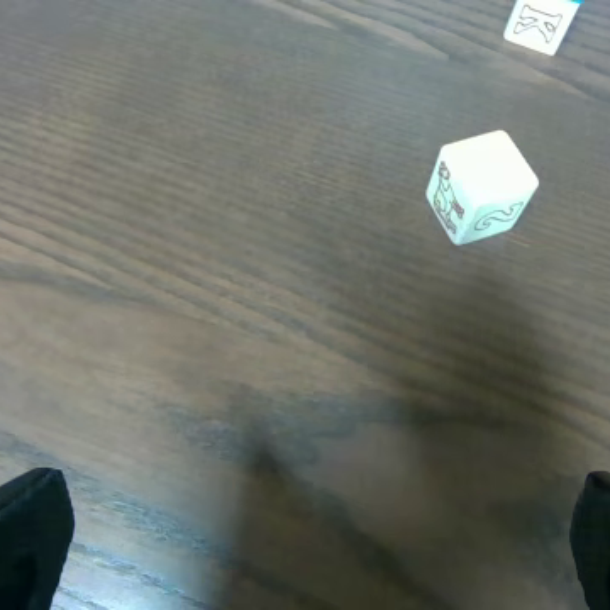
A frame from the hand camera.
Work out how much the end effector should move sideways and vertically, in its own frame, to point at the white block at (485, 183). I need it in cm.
6.4 cm to the right, then 2.2 cm up.
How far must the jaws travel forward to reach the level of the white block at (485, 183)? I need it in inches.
~5.4 in.
